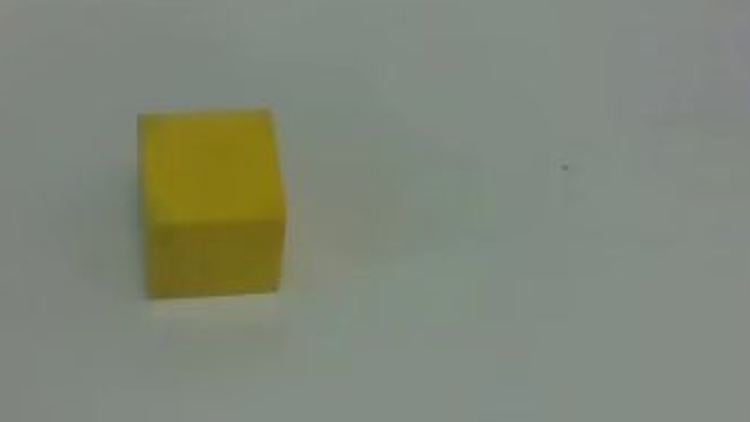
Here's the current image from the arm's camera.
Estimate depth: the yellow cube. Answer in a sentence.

The yellow cube is at a depth of 37.7 centimetres.

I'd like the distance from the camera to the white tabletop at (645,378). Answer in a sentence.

The scene depth at the white tabletop is 39.6 centimetres.

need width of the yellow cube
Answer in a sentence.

A gripper closing on the yellow cube needs an opening of about 4.0 centimetres.

